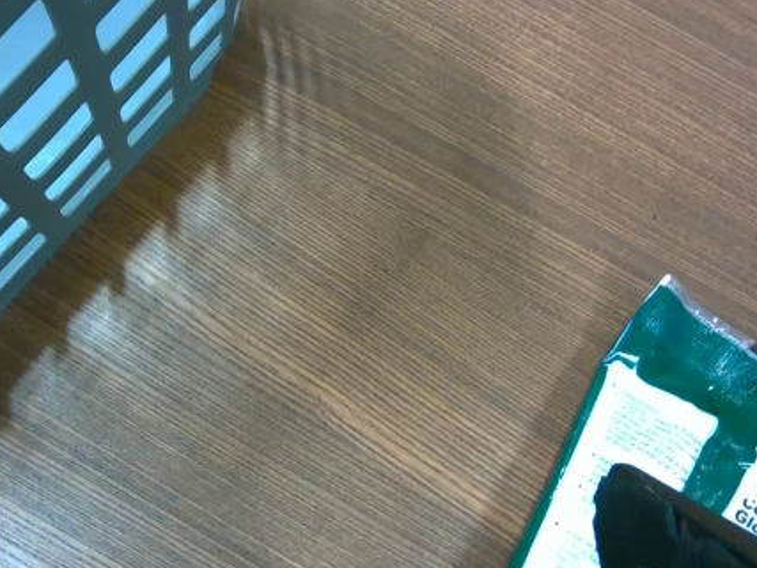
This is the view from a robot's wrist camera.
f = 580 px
Q1. I want to know the distance between the gripper fingertips and the green package. I need it in mm. Leave out the unit.
A1. 246

